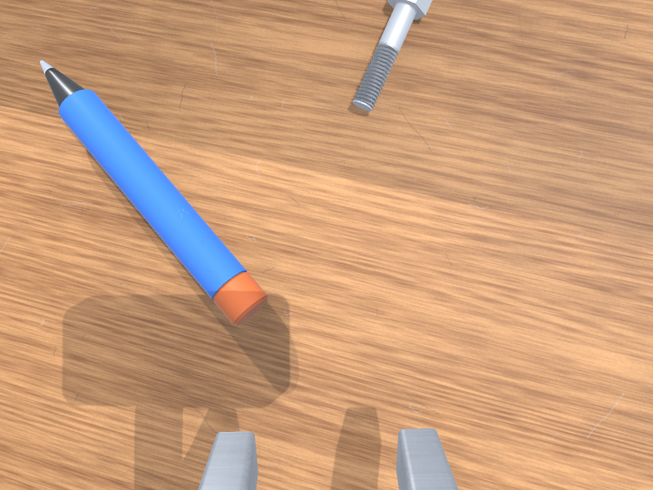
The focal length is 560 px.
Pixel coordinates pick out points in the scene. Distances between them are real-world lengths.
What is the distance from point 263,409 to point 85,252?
9.1 centimetres

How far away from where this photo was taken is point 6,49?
0.227 m

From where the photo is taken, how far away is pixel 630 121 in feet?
0.615

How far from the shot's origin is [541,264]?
0.190 m

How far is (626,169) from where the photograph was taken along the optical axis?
187 millimetres

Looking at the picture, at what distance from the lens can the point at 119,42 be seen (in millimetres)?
219

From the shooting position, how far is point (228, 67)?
212 mm

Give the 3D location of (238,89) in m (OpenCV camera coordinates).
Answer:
(-0.033, -0.058, 0.210)

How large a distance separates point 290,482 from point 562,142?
0.151m

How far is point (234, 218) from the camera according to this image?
0.208 m

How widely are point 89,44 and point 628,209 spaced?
0.208 metres

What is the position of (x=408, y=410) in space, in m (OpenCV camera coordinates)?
(0.028, 0.057, 0.194)

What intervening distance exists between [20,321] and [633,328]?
0.224 metres

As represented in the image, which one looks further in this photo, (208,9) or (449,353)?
(208,9)

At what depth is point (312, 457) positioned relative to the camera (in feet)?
0.652

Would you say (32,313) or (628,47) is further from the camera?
(32,313)
